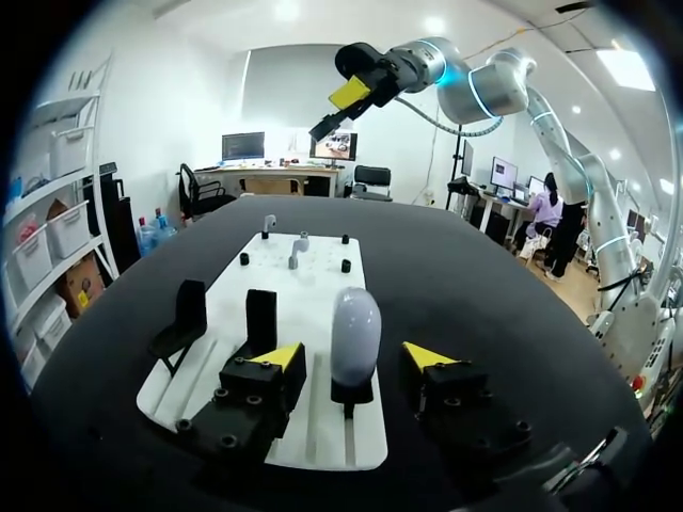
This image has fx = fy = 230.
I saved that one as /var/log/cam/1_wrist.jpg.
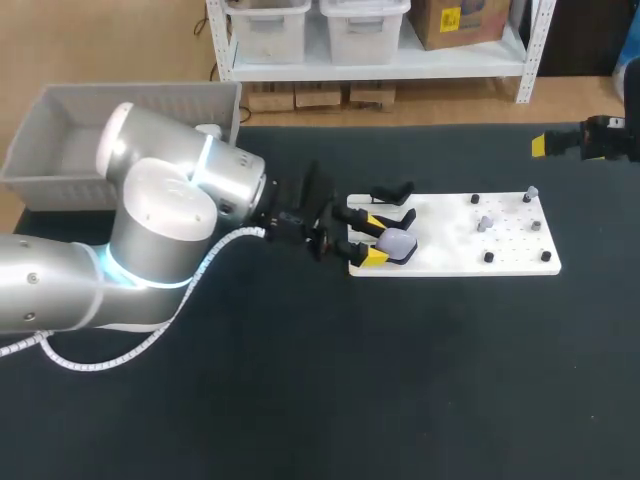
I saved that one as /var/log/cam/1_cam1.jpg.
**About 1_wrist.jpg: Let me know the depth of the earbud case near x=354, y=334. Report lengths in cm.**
9.5 cm

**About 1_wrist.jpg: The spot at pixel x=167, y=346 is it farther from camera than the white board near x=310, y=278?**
no

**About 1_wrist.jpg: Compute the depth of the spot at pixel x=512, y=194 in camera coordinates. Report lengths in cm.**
224.1 cm

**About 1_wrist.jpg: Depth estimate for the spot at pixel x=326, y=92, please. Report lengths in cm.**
218.6 cm

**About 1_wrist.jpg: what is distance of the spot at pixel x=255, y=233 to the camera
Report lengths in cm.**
34.9 cm

